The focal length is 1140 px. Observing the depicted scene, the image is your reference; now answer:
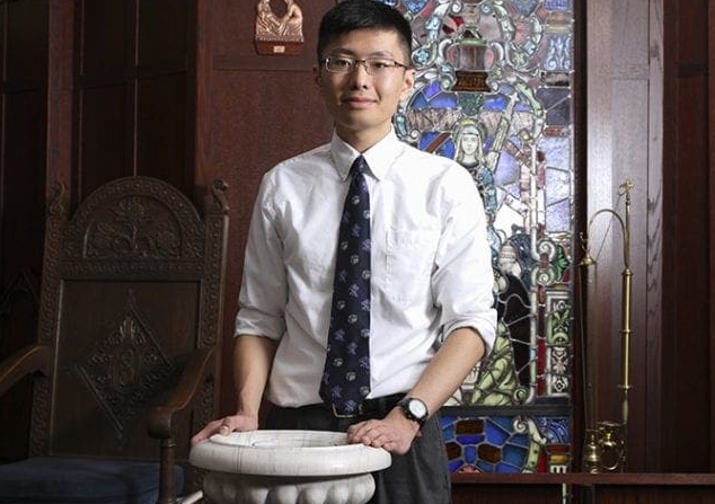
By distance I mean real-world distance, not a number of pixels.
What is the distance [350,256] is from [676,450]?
202 cm

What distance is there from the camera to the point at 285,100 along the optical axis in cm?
340

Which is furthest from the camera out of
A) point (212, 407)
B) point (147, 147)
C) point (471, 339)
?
point (147, 147)

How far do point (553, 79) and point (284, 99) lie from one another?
0.81 metres

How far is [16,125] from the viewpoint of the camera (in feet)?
12.8

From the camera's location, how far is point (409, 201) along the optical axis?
1842 mm

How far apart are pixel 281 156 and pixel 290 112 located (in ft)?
0.44

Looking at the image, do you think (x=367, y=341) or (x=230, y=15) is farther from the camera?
(x=230, y=15)

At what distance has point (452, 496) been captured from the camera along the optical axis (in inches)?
110

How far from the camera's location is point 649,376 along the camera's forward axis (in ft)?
11.4

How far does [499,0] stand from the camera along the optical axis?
3.44 metres

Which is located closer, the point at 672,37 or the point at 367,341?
the point at 367,341

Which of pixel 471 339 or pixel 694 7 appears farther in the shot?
pixel 694 7

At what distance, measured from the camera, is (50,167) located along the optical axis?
3.72m

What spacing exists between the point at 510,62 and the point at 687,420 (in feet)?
3.98

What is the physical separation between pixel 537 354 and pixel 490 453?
329 mm

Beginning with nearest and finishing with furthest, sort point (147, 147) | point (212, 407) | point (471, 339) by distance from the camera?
1. point (471, 339)
2. point (212, 407)
3. point (147, 147)

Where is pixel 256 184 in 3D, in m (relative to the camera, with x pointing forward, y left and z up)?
(3.38, 0.30, 0.20)

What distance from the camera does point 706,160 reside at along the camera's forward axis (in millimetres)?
3476

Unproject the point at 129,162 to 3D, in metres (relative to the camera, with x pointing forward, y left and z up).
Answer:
(3.63, 0.73, 0.28)

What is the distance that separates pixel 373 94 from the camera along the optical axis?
1.82 m

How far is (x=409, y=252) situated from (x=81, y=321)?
1708 mm

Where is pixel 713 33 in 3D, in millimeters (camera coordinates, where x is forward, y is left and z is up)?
(3447, -1078, 663)
